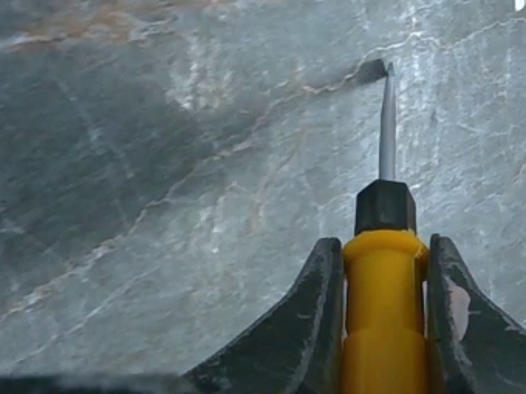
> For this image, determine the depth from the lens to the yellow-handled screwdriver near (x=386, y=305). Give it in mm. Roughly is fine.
About 115 millimeters.
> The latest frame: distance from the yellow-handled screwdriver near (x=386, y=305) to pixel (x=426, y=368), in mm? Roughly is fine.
About 14 millimeters.
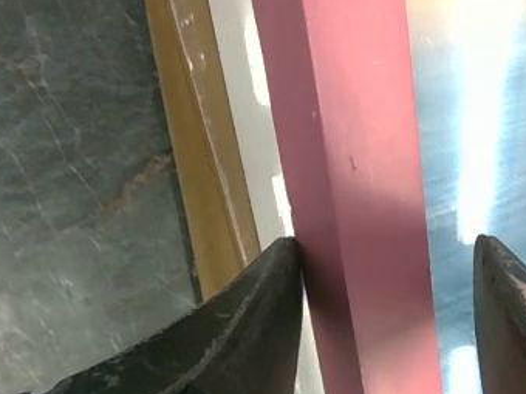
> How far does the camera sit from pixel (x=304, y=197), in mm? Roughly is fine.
About 130 millimeters.
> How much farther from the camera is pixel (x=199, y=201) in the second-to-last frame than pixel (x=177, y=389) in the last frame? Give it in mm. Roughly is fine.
93 millimeters.
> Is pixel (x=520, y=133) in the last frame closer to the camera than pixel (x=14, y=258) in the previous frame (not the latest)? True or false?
False.
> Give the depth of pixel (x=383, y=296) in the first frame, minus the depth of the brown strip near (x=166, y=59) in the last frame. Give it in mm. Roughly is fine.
-45 millimeters.
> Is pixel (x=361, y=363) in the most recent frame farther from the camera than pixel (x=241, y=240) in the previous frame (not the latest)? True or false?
False.
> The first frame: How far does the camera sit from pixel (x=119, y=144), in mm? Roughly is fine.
About 153 millimeters.
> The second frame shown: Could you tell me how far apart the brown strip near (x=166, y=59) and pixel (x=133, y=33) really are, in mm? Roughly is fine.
About 9 millimeters.
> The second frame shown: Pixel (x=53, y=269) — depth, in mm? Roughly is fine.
About 172 millimeters.
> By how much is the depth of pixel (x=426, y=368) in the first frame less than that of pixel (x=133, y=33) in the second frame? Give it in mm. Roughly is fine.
54 millimeters.
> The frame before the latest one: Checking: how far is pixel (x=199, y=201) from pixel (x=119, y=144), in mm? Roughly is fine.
About 24 millimeters.
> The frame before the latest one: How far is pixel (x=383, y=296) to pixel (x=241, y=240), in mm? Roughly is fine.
About 64 millimeters.
